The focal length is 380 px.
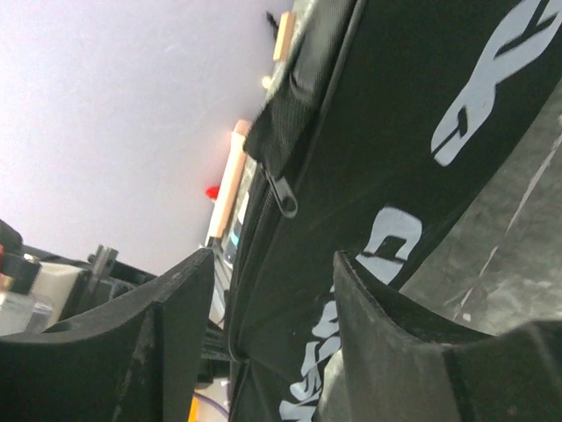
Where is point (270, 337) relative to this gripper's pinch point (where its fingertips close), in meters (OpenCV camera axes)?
(-0.003, 0.063, 0.097)

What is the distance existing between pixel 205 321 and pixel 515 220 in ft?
0.819

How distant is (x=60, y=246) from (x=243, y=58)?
19.36 inches

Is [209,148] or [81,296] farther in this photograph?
[209,148]

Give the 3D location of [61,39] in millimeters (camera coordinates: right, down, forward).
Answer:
(-333, -261, 578)

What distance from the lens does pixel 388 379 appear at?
6.2 cm

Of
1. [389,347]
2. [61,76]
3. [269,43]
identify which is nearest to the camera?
[389,347]

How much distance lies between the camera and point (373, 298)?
0.093 m

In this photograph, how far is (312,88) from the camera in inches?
5.08

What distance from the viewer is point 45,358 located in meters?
0.046

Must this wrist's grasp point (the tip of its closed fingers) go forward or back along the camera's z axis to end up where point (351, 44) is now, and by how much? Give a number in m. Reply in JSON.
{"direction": "back", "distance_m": 0.025}

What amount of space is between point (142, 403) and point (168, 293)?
2.8cm

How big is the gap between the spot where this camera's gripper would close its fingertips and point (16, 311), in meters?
0.130

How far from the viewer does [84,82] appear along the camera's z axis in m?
0.615

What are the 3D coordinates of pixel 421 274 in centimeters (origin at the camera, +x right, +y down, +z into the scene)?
(12.7, 5.8, 34.3)

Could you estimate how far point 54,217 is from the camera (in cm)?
69.5

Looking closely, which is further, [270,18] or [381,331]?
[270,18]

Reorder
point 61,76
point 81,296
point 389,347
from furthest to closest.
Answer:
point 61,76
point 81,296
point 389,347

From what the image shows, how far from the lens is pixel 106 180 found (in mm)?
701

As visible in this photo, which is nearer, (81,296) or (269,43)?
(81,296)

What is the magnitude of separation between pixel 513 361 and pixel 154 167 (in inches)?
29.21

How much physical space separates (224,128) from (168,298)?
0.676 meters

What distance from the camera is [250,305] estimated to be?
21.1 cm

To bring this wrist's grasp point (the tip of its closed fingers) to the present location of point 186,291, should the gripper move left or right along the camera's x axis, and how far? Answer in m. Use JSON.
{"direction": "left", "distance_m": 0.022}

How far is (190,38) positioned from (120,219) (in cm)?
36.1

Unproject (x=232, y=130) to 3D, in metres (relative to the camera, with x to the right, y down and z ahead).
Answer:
(-0.095, -0.157, 0.745)

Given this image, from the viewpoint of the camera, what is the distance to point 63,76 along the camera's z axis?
60.1cm
